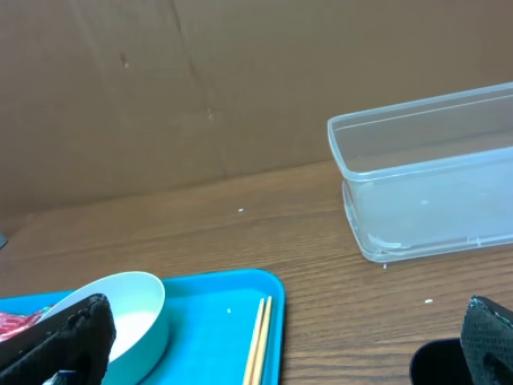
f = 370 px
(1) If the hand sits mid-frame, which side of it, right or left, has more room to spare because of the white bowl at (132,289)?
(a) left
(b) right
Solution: b
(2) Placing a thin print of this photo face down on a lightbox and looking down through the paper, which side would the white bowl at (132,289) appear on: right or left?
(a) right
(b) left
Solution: a
